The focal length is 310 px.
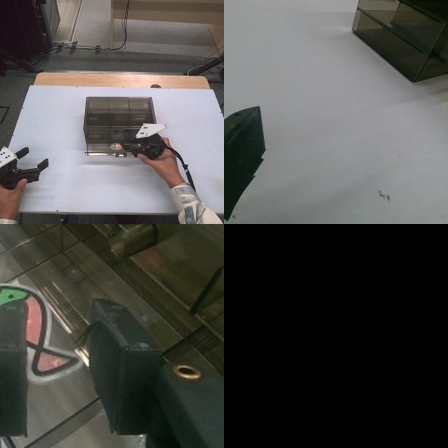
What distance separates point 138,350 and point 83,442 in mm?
83

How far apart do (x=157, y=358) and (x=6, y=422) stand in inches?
1.55

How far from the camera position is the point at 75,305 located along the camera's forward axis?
17.7cm

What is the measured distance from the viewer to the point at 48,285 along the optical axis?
18.3 cm

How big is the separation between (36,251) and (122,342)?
13.9cm

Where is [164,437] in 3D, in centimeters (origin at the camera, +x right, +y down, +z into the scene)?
(1.1, 2.2, 7.4)

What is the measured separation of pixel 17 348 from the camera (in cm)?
7.3

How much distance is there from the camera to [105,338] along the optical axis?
8.5 centimetres

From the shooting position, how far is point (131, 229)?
0.090 meters

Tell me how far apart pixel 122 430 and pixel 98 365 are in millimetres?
19

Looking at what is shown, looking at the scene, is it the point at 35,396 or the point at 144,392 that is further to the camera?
the point at 35,396

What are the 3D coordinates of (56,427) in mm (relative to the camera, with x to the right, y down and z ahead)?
(-25, 42, 143)

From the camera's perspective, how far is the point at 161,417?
75mm

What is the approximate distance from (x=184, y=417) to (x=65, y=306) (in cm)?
12.4

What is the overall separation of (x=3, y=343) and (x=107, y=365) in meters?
0.027

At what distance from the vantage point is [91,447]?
14.1 centimetres

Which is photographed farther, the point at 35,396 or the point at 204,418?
the point at 35,396

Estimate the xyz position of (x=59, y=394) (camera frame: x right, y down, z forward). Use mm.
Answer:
(-25, 28, 151)

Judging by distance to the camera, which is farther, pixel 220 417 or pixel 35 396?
pixel 35 396

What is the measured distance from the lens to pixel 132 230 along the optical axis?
0.295 feet

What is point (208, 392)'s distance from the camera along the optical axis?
2.72 inches
